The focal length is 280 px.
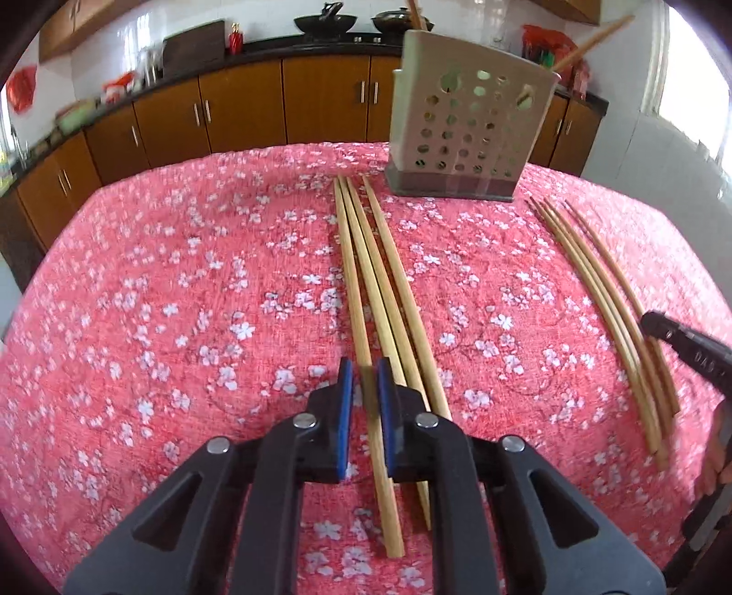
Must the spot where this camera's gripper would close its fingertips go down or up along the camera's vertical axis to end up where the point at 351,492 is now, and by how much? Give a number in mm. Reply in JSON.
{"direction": "down", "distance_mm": 43}

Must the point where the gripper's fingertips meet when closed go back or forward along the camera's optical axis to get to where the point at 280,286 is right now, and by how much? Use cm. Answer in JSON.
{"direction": "forward", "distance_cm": 2.9}

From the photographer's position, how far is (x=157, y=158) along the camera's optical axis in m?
0.985

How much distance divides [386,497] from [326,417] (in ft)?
0.167

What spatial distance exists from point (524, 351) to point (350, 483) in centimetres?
11.4

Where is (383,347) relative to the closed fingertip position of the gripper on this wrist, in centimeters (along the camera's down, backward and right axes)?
(-1.1, -0.4, 0.9)

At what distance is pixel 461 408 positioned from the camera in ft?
0.388

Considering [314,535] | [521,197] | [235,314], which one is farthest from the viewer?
[521,197]

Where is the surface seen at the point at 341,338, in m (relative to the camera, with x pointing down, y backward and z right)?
(0.020, -0.141, -0.011)

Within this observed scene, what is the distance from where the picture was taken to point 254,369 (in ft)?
0.412

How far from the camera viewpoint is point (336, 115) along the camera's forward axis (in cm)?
106.4

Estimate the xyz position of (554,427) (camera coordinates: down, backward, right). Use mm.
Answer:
(66, -109, 98)

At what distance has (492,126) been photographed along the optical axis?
0.589 ft

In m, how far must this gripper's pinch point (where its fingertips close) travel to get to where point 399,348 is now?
0.021

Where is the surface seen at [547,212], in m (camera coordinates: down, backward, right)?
(-0.090, -0.239, 0.190)

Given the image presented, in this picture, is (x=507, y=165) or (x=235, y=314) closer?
(x=235, y=314)

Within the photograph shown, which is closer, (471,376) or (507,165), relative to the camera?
(471,376)

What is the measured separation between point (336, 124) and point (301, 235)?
1.182 meters

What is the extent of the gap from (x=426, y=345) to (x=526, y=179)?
286 millimetres

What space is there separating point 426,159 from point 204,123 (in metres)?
1.269

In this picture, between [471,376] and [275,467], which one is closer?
[275,467]

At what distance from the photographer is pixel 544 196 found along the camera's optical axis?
0.871 ft

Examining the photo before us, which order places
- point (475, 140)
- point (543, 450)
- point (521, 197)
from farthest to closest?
1. point (521, 197)
2. point (475, 140)
3. point (543, 450)

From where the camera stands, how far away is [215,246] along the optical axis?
18.0 centimetres

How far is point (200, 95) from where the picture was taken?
82.7cm

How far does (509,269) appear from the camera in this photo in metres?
0.179

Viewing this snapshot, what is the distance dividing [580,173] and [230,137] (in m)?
2.162
